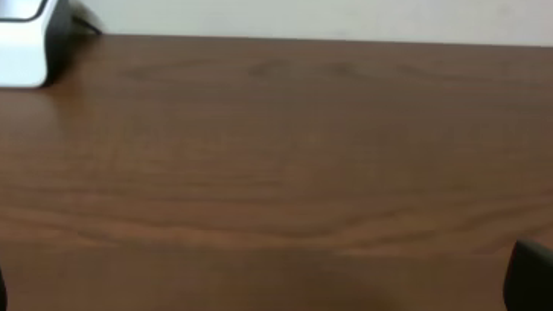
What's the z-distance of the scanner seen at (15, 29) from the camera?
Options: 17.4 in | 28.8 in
17.4 in
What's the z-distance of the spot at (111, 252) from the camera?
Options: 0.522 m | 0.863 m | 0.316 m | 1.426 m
0.316 m
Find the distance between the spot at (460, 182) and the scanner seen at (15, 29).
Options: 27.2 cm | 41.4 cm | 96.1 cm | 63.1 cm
41.4 cm
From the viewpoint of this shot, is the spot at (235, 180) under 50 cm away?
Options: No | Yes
Yes
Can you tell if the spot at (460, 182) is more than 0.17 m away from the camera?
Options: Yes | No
Yes
